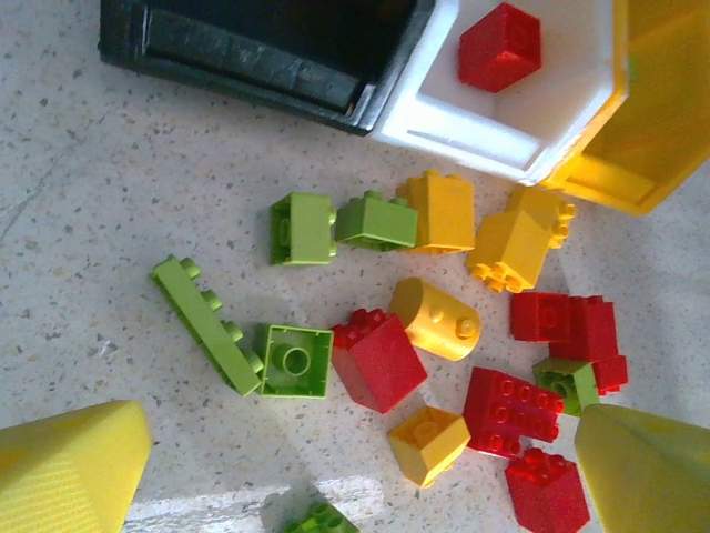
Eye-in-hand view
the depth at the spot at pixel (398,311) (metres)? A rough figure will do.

around 0.24 metres

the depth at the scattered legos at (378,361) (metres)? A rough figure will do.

around 0.21 metres

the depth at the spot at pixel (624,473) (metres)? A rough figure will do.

around 0.08 metres

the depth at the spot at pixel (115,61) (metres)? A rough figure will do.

around 0.17 metres

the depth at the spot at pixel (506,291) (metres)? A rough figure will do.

around 0.29 metres

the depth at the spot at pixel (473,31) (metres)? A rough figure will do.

around 0.27 metres

